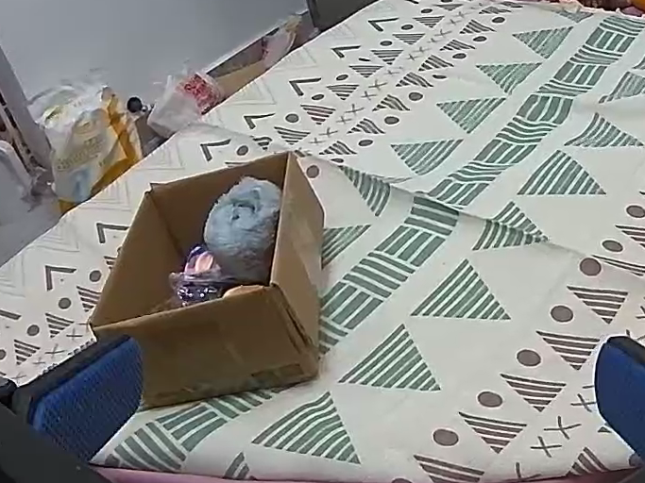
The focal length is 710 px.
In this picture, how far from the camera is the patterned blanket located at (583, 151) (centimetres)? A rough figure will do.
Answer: 66 centimetres.
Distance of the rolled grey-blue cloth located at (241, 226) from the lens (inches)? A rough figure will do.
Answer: 22 inches.
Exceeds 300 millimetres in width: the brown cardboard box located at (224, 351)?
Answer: No.
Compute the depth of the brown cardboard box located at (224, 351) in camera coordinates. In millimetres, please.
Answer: 502 millimetres.
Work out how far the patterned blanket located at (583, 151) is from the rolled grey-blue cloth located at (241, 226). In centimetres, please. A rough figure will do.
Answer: 33 centimetres.
